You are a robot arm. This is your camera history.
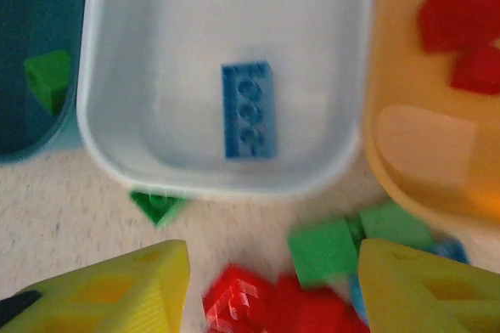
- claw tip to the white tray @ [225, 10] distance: 20.4 cm
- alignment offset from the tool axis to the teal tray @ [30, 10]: 20.0 cm left, then 4.2 cm up
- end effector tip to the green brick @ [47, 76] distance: 22.6 cm
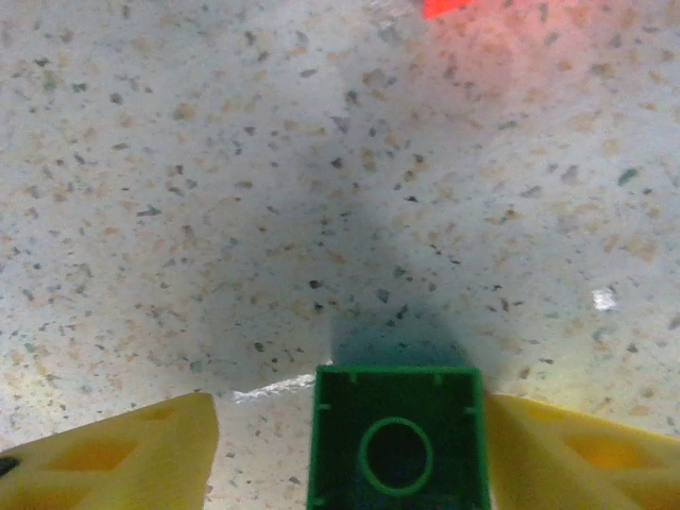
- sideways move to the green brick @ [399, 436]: 1.0 cm right
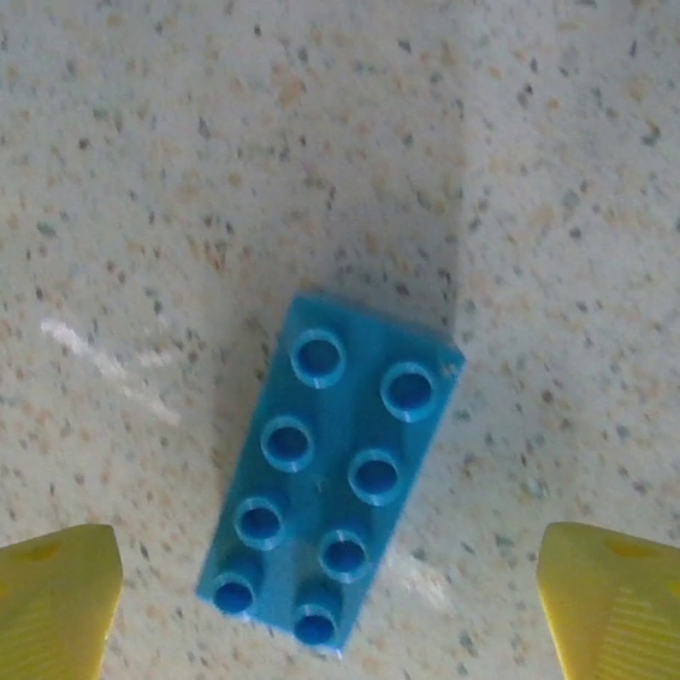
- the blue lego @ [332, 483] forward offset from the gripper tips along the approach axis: 0.8 cm
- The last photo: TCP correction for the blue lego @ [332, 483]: 0.1 cm right, then 0.8 cm up
